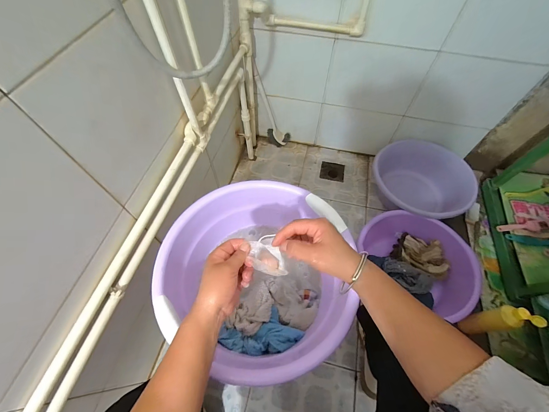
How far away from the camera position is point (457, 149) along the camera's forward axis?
103.4 centimetres

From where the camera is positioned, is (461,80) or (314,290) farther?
(461,80)

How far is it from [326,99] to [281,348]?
2.963 feet

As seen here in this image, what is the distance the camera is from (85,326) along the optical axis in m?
0.441

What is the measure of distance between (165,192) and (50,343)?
12.96 inches

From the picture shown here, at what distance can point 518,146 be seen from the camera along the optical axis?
3.286 ft

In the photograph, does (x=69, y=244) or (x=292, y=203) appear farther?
(x=292, y=203)

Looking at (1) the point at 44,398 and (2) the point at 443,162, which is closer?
(1) the point at 44,398

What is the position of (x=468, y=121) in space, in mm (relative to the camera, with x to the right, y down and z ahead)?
(746, -323, 954)

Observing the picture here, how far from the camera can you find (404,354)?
11.82 inches

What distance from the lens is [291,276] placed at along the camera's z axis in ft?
2.051

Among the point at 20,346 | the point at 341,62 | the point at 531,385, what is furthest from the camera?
the point at 341,62

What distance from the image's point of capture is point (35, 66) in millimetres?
299

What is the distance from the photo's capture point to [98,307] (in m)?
0.459

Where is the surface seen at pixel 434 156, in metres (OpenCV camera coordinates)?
(0.648, -0.198, 1.003)

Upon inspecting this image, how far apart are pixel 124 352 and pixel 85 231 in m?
0.346

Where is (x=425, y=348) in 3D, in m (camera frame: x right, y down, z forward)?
(0.173, 0.163, 0.284)

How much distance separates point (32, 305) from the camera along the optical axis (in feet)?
1.161

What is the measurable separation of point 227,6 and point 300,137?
2.572ft

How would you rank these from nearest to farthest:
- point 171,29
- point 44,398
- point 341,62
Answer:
point 44,398 → point 171,29 → point 341,62

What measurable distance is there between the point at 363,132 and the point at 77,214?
1.046 metres

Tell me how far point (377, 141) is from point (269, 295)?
2.859 feet

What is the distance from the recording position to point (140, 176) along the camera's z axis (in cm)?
52.3
